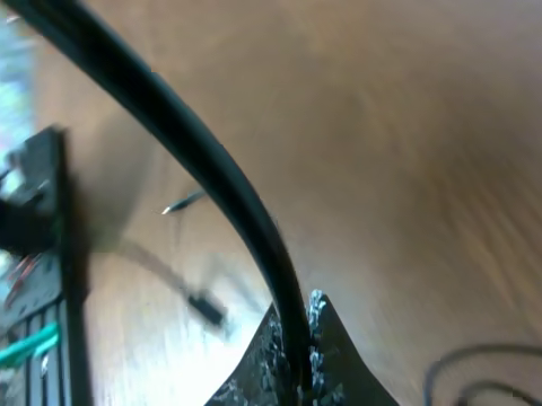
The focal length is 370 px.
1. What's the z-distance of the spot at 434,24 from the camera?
42.0cm
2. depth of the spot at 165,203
44.9cm
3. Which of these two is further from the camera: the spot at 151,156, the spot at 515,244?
the spot at 151,156
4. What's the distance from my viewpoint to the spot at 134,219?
45.6cm
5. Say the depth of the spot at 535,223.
28.8cm
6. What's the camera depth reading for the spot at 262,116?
45.3cm
